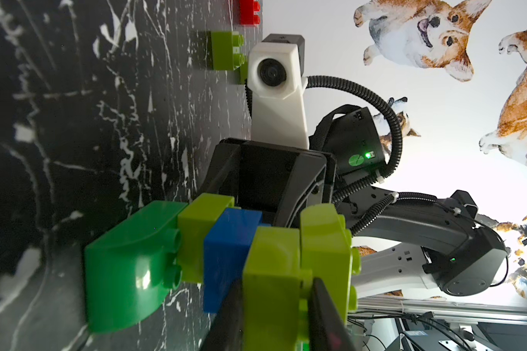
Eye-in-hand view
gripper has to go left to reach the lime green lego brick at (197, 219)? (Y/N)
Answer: Y
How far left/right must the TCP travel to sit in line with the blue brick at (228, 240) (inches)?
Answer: Left 0.8 inches
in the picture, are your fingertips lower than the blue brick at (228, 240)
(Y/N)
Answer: Y
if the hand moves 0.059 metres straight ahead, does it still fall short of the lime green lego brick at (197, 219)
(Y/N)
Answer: N
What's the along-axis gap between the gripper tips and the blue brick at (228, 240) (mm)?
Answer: Approximately 15 millimetres
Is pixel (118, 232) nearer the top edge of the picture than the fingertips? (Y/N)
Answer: Y
